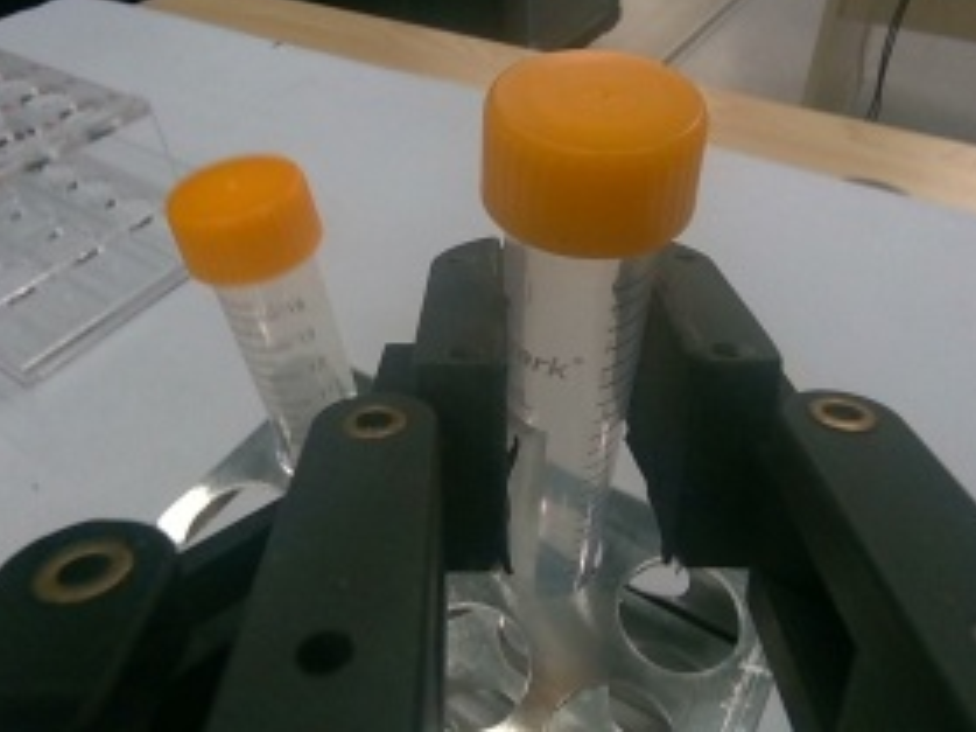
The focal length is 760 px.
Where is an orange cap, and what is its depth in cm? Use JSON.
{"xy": [596, 113], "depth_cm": 6.3}
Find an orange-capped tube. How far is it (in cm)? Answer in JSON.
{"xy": [239, 208], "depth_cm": 10.9}
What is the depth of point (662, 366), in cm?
8.3
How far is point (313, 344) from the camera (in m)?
0.125
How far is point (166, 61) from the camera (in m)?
0.460
